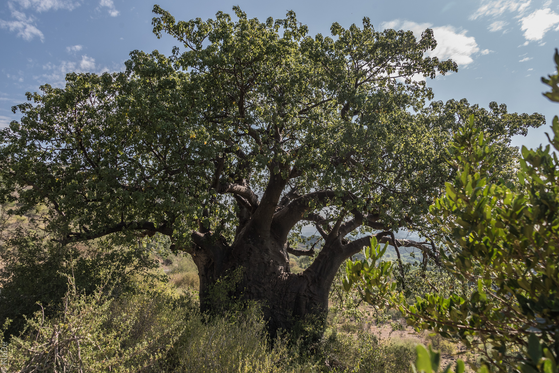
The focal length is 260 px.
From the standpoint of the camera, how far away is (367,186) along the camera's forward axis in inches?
183

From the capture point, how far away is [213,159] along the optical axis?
6.14 meters

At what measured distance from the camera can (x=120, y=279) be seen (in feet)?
20.4

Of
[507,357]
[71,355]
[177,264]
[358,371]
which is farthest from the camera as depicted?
[177,264]

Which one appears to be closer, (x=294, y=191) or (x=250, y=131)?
(x=250, y=131)

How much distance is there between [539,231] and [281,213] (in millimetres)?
6666

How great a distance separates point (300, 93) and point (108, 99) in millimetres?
4652

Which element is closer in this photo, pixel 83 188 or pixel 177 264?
pixel 83 188

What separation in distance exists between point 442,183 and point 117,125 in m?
6.63

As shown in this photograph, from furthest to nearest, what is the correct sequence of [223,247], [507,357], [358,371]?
[223,247]
[358,371]
[507,357]

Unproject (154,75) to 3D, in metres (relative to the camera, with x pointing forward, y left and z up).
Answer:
(5.79, 2.81, 2.48)

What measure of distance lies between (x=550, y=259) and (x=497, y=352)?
0.44 meters

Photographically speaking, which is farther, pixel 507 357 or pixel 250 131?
pixel 250 131

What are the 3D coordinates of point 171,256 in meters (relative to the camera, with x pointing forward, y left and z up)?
(21.34, 8.94, -5.74)

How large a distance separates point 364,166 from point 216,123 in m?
3.78

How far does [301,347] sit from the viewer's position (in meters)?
6.01

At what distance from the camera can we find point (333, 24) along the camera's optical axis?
660 cm

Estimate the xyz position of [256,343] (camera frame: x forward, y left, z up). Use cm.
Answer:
(413, 37, -250)

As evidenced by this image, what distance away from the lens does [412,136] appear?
6120 mm

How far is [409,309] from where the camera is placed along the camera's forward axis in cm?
149

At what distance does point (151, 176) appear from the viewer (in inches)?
221

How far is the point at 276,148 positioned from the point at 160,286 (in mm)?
6205

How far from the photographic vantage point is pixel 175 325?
4324 millimetres
